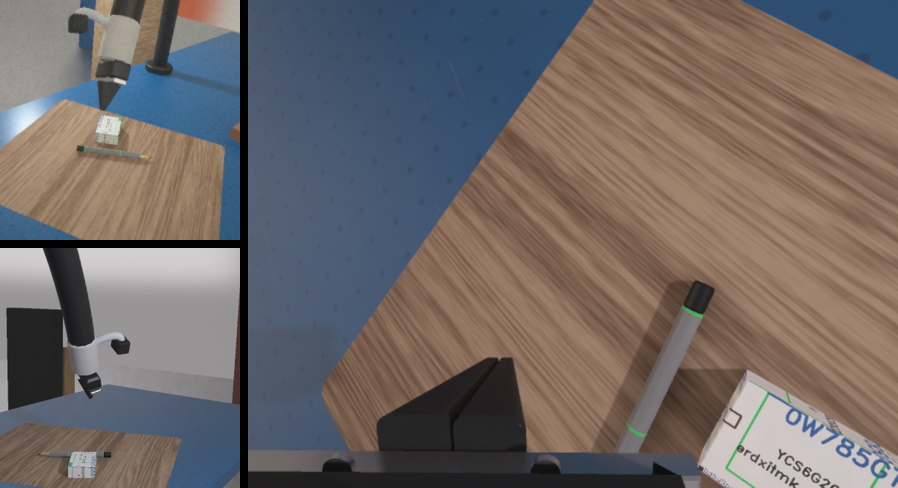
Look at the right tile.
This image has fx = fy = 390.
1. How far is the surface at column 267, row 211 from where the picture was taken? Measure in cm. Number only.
36.6
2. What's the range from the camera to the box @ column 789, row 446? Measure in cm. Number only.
15.8
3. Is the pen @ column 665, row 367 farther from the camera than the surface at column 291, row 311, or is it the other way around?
surface at column 291, row 311
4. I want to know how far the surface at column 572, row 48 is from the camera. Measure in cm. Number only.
24.4
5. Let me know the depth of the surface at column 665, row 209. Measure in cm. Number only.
21.0
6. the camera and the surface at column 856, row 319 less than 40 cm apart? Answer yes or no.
yes
